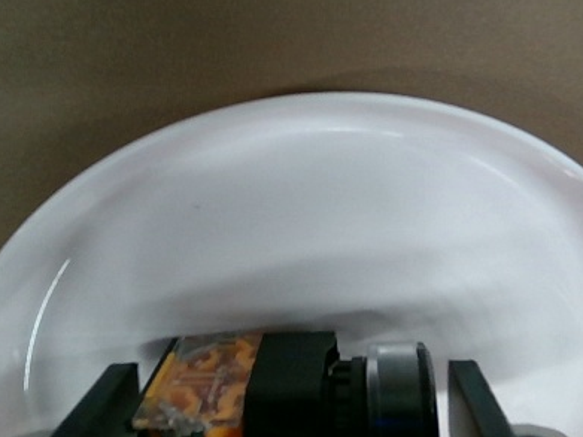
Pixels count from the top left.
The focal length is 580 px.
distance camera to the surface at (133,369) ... 6 in.
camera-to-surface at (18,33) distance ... 5 in.
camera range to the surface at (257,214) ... 6 in.
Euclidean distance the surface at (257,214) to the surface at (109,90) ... 2 in.
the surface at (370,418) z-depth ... 5 in.
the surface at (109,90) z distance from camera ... 5 in.
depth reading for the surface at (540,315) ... 6 in.
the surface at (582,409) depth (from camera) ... 7 in.
